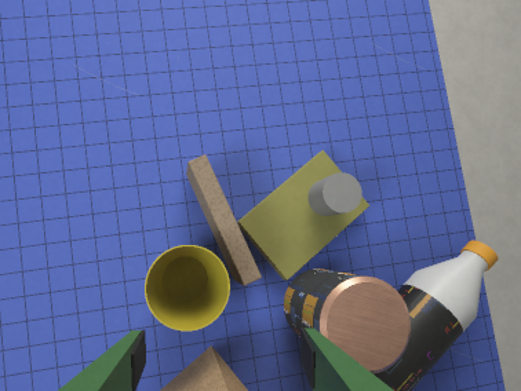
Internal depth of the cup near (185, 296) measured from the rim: 7.9 centimetres
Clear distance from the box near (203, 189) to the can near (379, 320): 4.2 centimetres
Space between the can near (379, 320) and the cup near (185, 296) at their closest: 6.9 centimetres
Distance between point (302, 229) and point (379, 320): 12.1 centimetres
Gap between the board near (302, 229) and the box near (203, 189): 0.9 centimetres
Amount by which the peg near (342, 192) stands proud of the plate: 4.1 centimetres
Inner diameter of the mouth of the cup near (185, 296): 6.5 centimetres
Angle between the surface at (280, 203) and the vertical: 90 degrees
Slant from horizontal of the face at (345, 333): 0 degrees
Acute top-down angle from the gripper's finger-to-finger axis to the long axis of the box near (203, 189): 66 degrees
